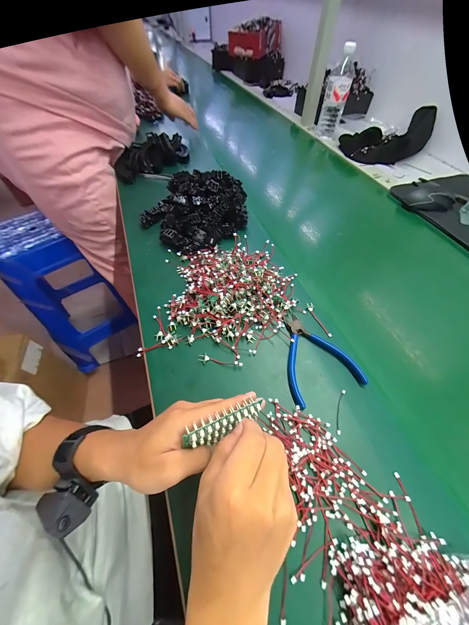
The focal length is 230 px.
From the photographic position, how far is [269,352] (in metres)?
0.363

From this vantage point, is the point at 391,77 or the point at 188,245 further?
the point at 391,77

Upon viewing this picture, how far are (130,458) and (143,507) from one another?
233mm

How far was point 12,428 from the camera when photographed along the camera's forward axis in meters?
0.275

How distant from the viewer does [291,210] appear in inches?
50.78

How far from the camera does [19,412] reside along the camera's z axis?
292 millimetres

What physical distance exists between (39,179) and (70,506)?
70.8 cm

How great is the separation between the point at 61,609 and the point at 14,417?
0.210m

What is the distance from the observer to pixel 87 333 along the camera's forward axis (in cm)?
97.5

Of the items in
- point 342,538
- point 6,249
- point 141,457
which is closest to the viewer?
point 141,457

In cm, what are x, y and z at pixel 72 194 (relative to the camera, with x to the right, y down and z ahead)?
(-41.7, -30.5, 60.6)

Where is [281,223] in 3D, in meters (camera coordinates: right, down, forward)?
(0.279, -0.527, 1.389)

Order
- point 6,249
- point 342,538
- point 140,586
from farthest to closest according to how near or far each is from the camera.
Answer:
point 6,249 → point 140,586 → point 342,538

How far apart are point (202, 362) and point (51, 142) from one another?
639 millimetres

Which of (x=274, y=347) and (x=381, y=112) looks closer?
(x=274, y=347)

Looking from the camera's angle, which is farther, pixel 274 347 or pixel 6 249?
pixel 6 249

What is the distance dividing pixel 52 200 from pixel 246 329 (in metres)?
0.647

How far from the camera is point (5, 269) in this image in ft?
2.440

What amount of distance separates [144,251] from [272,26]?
1898mm

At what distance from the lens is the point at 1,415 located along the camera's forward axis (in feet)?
0.906

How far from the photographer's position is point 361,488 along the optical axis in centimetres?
26.2

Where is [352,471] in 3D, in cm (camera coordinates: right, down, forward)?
(13.4, 18.2, 26.8)

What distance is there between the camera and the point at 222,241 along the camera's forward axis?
0.492 meters
